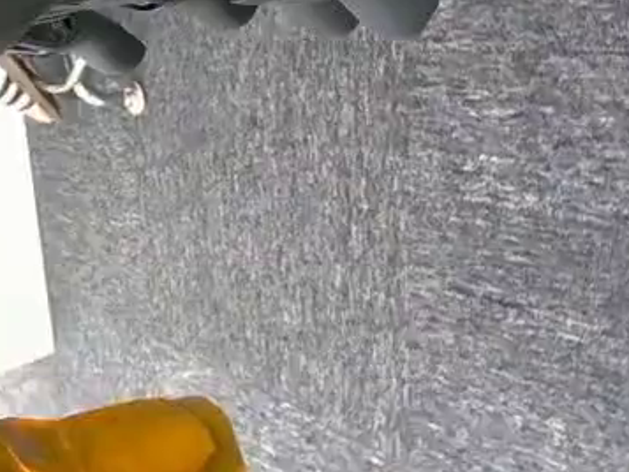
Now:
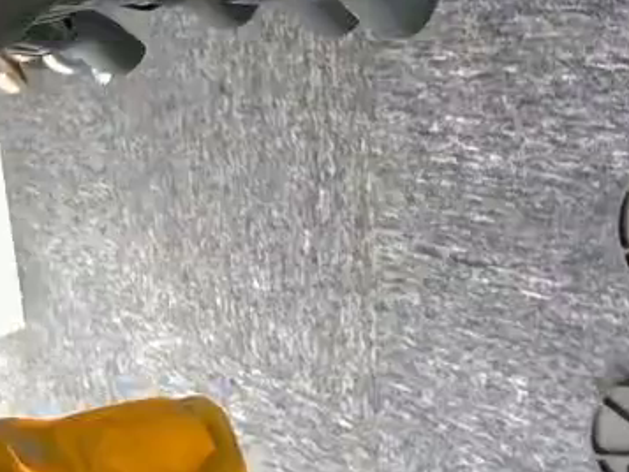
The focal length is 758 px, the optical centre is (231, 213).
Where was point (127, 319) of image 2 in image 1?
[157, 349]
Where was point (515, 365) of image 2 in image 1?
[551, 408]
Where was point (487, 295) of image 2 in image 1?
[522, 336]
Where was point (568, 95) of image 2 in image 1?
[606, 138]
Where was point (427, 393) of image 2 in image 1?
[461, 433]
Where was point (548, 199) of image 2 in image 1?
[586, 242]
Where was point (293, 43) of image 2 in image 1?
[324, 78]
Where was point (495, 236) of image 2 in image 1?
[532, 277]
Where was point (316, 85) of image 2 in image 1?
[348, 121]
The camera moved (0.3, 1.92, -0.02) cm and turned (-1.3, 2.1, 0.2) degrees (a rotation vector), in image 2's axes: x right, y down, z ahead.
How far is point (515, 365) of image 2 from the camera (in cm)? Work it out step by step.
In image 1: (551, 408)
Lens distortion: small
Corrected for the turn = (551, 408) rotated by (1.3, -2.1, -0.2) degrees = (518, 386)
Parallax in y = 386 - 365 = 21 px
Pixels from centre = 386 - 213 = 173 px
Depth = (focal length × move down - pixels from centre × move ahead) / parallax = (758 × 1.92 - 173 × (-0.02)) / 21 = (1455.36 - (-3.46)) / 21 = 1458.82 / 21 = 69.5 cm
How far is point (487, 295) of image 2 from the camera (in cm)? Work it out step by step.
In image 1: (522, 336)
Lens distortion: small
Corrected for the turn = (522, 336) rotated by (1.3, -2.1, -0.2) degrees = (490, 316)
Parallax in y = 316 - 295 = 21 px
Pixels from centre = 316 - 213 = 103 px
Depth = (focal length × move down - pixels from centre × move ahead) / parallax = (758 × 1.92 - 103 × (-0.02)) / 21 = (1455.36 - (-2.06)) / 21 = 1457.42 / 21 = 69.4 cm
